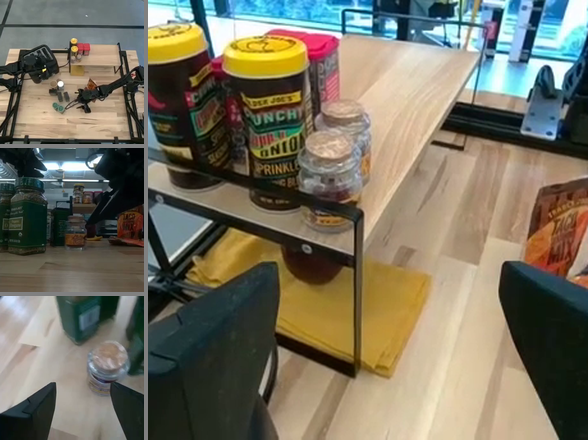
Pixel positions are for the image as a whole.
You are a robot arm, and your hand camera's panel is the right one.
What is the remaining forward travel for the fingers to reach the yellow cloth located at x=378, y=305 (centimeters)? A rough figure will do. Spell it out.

twenty-five centimetres

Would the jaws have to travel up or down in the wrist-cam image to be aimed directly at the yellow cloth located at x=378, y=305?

down

